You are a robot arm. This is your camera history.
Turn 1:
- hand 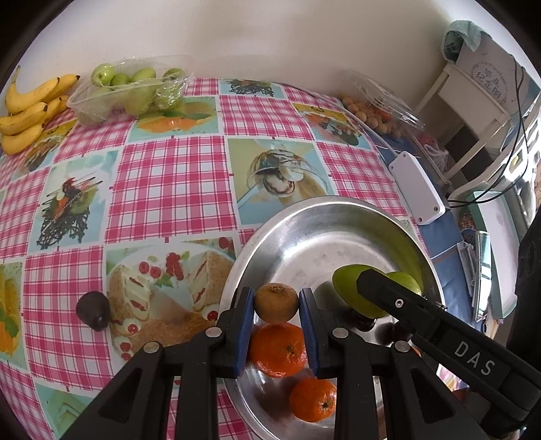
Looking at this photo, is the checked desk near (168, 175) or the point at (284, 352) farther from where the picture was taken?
checked desk near (168, 175)
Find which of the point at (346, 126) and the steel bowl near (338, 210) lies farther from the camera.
point at (346, 126)
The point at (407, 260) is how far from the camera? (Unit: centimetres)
20.0
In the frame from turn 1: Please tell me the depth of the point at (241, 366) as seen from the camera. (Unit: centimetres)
7.1
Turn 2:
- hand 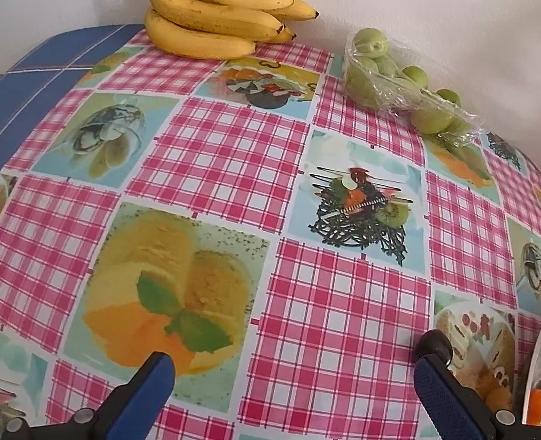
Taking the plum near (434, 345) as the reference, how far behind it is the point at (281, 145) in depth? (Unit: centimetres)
9.4
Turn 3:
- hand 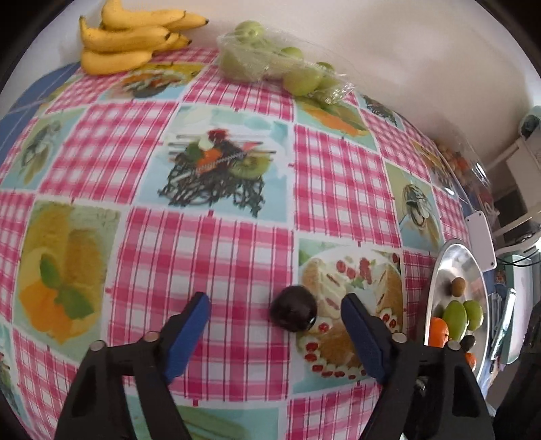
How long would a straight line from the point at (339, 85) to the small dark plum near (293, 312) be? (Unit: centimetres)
25.1
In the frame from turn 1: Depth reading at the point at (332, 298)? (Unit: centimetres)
17.5
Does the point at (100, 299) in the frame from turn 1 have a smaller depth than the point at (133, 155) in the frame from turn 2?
Yes
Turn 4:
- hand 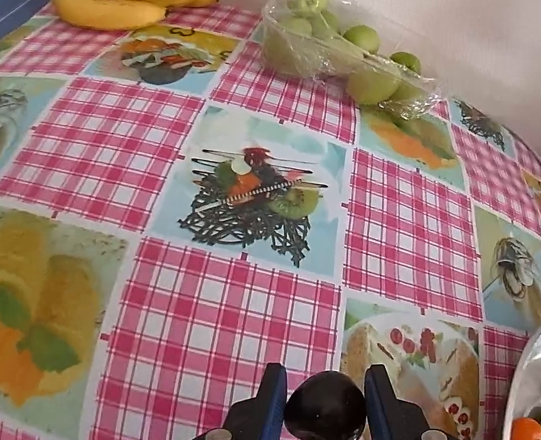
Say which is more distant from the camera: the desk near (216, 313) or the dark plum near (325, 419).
desk
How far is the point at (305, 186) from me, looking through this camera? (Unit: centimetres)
24.0
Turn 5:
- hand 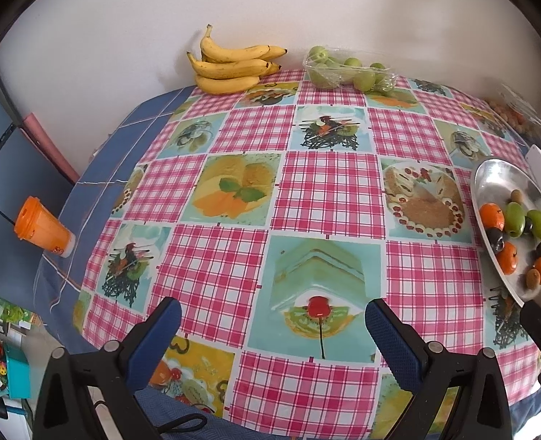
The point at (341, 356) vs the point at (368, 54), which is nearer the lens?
point at (341, 356)
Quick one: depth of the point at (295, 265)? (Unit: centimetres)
21.1
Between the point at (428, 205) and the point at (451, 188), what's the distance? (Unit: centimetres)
5.7
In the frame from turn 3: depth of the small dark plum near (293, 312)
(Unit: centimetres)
11.4
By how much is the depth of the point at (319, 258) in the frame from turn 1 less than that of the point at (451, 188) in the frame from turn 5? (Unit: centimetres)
3.1
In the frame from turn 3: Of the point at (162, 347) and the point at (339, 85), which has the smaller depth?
point at (162, 347)
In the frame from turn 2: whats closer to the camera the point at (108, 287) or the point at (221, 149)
point at (108, 287)
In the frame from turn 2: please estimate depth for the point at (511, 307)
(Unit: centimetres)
20.0
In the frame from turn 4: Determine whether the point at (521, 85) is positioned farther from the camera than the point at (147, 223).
Yes
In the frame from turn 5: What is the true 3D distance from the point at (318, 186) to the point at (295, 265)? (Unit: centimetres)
10.1
